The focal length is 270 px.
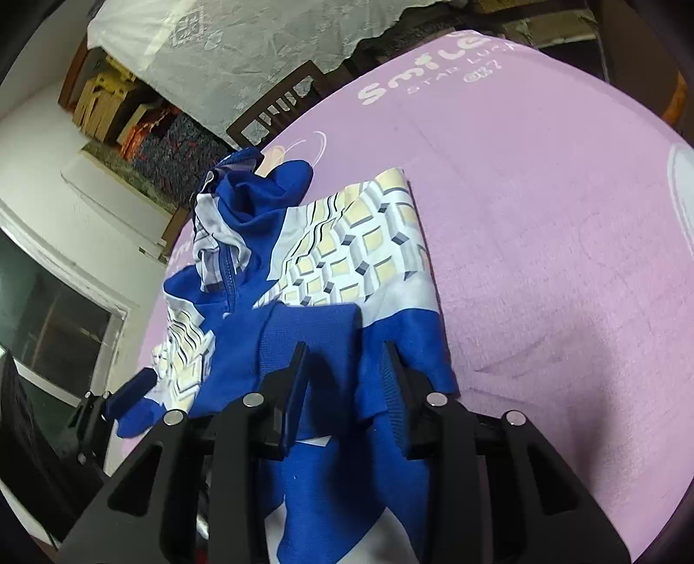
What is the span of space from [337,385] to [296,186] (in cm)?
22.7

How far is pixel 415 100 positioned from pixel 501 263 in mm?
244

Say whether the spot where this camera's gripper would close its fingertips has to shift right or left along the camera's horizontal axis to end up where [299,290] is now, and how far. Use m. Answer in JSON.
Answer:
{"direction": "left", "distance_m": 0.034}

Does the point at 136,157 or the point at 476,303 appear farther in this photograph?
the point at 136,157

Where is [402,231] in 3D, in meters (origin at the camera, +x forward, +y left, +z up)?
(0.148, -0.033, 0.030)

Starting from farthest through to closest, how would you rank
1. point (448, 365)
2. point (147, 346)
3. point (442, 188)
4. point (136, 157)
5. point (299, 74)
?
1. point (136, 157)
2. point (299, 74)
3. point (147, 346)
4. point (442, 188)
5. point (448, 365)

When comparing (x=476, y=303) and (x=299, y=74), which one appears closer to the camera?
(x=476, y=303)

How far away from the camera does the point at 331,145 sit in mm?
307

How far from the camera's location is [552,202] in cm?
10.7

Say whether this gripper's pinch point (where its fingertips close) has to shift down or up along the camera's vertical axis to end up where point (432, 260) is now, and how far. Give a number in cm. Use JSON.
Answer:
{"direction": "up", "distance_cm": 5.0}

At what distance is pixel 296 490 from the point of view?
0.110m

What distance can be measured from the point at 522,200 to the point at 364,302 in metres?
0.110

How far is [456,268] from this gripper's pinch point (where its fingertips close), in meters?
0.072

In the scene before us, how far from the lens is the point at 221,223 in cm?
24.4

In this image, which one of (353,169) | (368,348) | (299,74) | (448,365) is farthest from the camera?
(299,74)

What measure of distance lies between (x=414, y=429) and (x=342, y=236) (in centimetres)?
14.3

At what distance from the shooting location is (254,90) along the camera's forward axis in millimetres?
731

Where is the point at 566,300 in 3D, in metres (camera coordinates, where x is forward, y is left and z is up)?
(0.087, -0.097, -0.007)

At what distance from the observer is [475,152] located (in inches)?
6.36

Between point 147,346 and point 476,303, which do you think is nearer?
point 476,303

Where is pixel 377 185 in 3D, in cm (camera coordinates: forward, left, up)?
(17.3, -2.3, 6.7)

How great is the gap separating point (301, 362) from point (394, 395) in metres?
0.040

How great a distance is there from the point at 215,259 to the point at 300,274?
11.6 centimetres

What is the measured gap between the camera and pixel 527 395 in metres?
0.081

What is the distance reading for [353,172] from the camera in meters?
0.244

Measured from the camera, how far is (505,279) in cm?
11.1

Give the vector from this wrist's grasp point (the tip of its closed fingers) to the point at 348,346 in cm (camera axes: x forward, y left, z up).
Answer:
(0.1, -0.1, 0.6)
